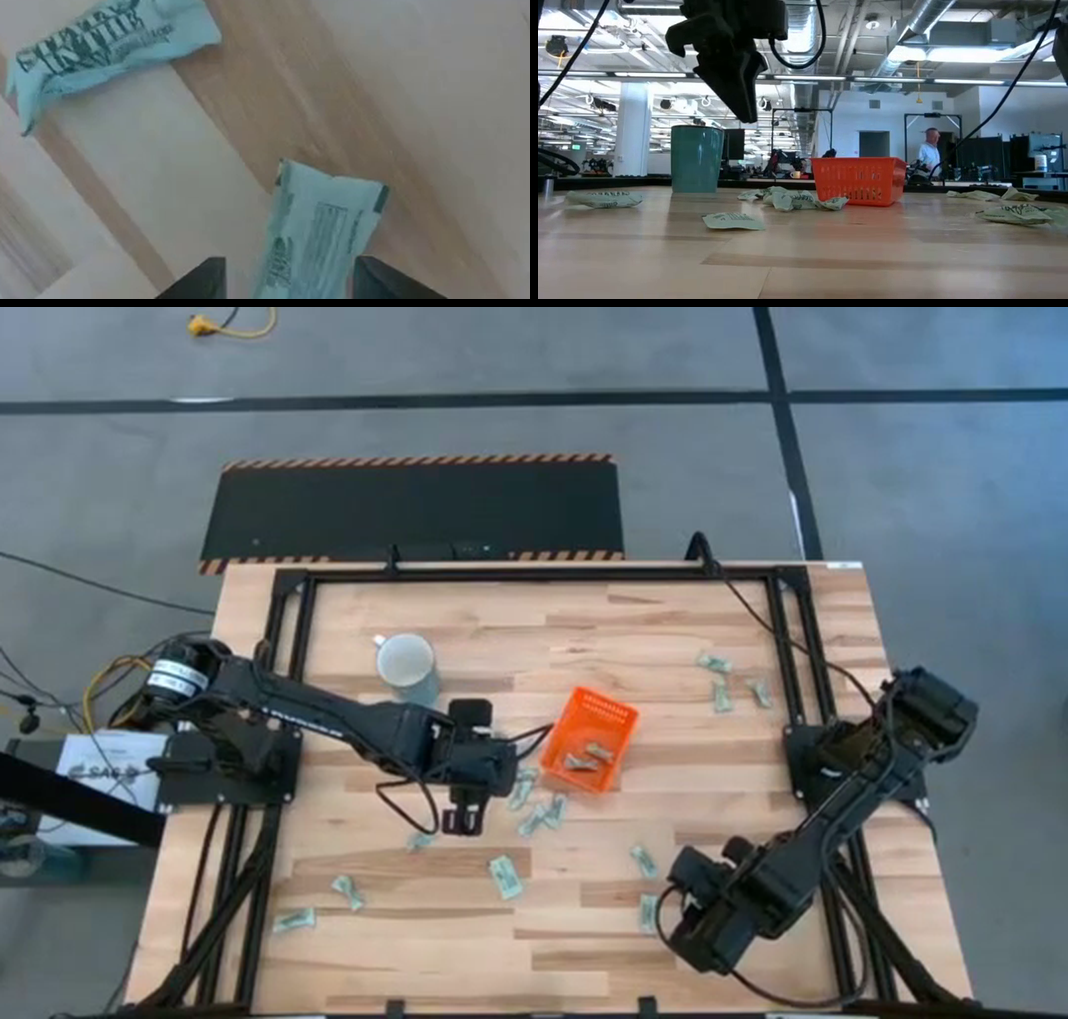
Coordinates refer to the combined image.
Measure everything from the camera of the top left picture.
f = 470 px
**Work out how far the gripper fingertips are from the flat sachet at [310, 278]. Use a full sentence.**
The flat sachet at [310, 278] lies roughly 0.016 metres from the fingertips.

